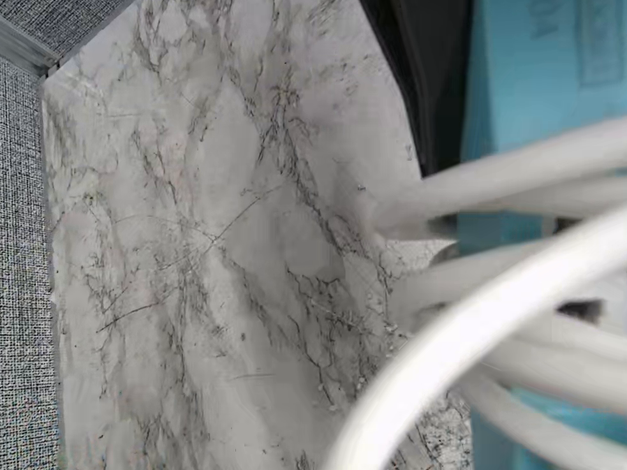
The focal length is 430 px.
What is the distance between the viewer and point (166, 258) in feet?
1.472

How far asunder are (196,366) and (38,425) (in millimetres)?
252

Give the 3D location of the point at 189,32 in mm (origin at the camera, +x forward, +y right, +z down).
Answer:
(503, -147, -217)

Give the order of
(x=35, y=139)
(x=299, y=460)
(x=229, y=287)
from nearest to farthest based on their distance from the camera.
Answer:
(x=299, y=460) < (x=229, y=287) < (x=35, y=139)

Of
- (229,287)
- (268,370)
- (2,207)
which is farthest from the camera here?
(2,207)

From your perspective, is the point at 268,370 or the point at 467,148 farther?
the point at 268,370

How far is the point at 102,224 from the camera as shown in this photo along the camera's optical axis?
501 millimetres

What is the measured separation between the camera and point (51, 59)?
623 mm

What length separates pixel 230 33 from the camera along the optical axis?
18.79 inches

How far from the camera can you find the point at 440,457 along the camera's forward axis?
1.019 feet

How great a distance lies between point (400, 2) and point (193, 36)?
0.469 meters

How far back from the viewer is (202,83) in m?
0.479

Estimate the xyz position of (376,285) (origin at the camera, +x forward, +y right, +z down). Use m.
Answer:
(0.355, 0.048, 0.040)

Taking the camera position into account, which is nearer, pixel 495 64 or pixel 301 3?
pixel 495 64

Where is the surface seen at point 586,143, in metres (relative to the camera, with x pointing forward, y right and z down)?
(0.066, 0.036, -0.011)

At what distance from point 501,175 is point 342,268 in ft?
0.992

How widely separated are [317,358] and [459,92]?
0.300 metres

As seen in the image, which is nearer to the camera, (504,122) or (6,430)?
(504,122)

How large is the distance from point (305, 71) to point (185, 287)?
0.759ft

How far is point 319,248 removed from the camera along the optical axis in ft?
1.254

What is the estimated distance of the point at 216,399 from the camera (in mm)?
389

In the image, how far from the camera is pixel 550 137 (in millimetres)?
69

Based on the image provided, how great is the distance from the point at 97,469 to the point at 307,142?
401 millimetres
